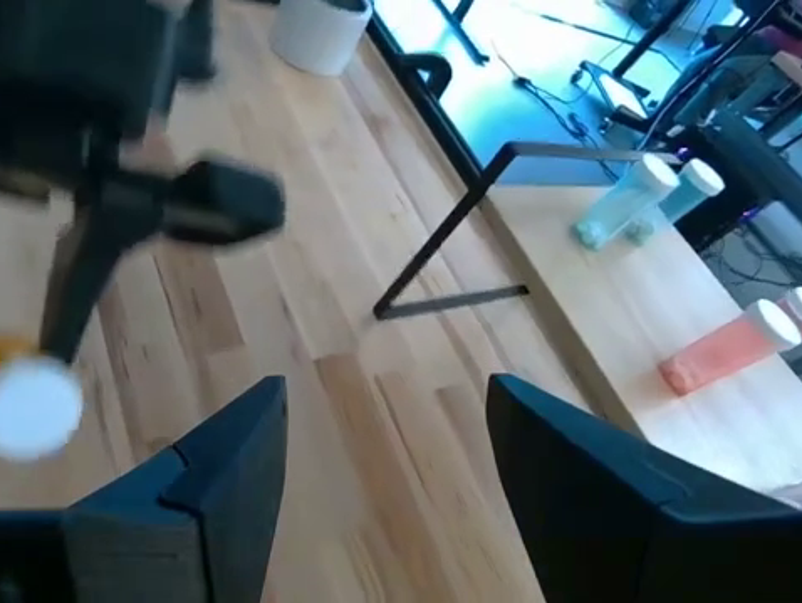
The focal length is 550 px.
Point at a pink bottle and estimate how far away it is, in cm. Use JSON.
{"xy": [760, 335], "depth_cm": 26.2}
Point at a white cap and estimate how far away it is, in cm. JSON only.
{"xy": [34, 395], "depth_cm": 14.1}
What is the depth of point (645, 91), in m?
3.58
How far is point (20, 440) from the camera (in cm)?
13.0
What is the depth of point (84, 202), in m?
0.20
